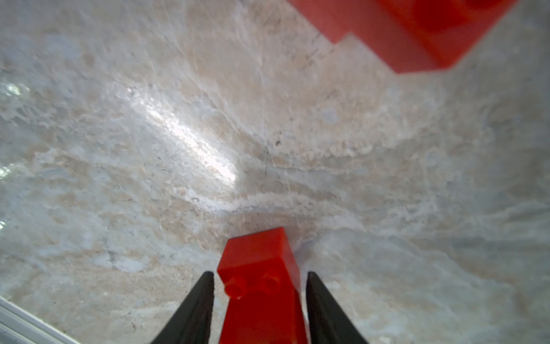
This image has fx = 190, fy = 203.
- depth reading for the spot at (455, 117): 7.1 cm.
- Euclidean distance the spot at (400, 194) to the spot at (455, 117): 3.3 cm.
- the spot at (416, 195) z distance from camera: 8.3 cm.
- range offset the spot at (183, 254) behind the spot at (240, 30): 4.3 cm.
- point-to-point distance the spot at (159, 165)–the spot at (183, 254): 5.1 cm.
